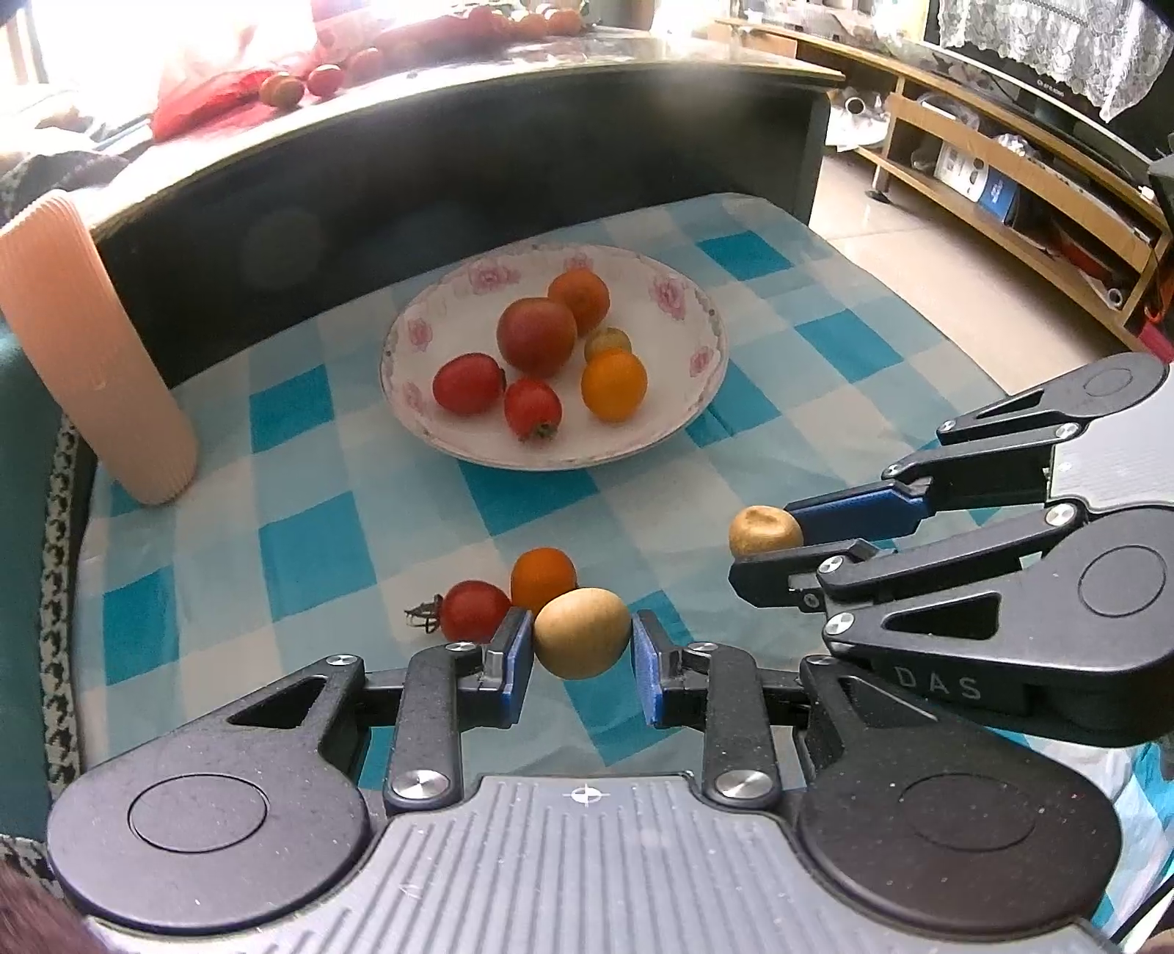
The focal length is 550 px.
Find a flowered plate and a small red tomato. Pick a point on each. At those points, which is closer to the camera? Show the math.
Flowered plate: at (670, 319), depth ≈ 30.0 cm
Small red tomato: at (470, 382), depth ≈ 25.8 cm
Comparison: 25.8 < 30.0
Answer: small red tomato
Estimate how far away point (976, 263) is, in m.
0.947
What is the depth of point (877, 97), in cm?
105.2
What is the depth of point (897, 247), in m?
0.968
